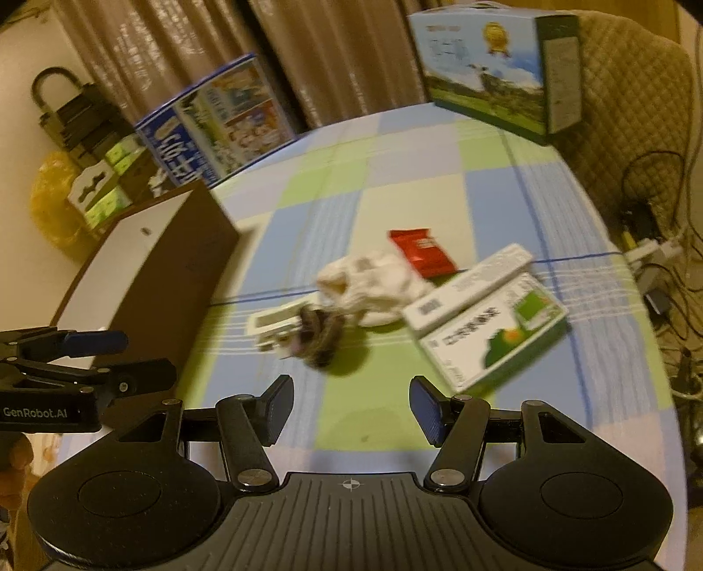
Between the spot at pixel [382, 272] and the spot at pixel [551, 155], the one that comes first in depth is the spot at pixel [382, 272].
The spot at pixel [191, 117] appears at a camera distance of 20.1 in.
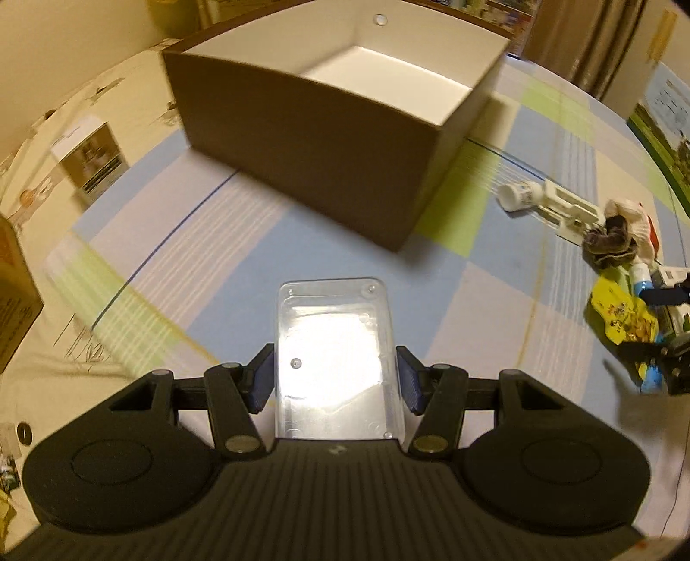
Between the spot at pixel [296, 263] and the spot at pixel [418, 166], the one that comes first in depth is the spot at pixel [418, 166].
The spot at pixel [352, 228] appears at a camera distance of 9.7 in.
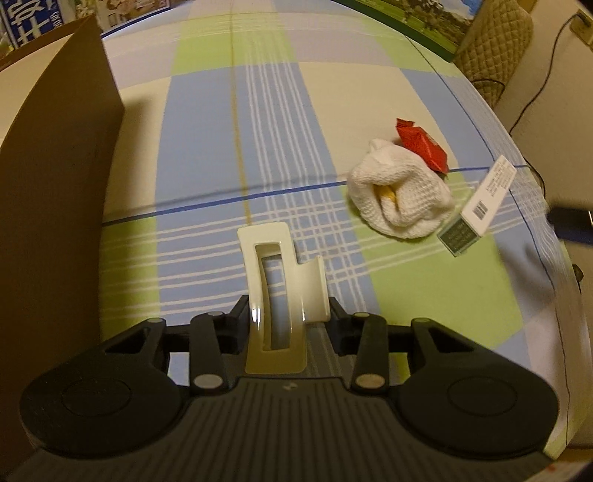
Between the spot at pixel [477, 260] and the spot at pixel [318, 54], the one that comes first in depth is the spot at pixel [477, 260].
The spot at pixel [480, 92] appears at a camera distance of 23.4 in.
